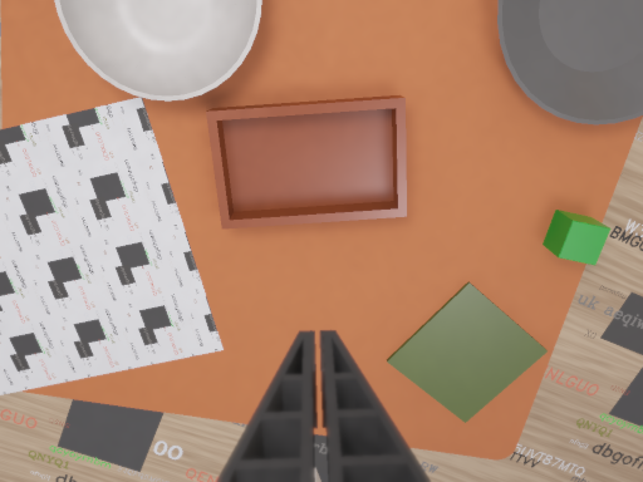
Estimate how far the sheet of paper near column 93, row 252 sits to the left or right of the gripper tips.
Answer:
6.7in to the left
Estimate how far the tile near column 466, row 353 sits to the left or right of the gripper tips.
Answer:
5.1in to the right
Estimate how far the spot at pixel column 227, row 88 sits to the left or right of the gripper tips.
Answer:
2.3in to the left
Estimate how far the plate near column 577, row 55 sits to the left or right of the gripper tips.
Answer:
7.2in to the right
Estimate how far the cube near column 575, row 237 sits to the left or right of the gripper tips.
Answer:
7.5in to the right
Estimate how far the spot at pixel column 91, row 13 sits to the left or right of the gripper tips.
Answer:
5.6in to the left
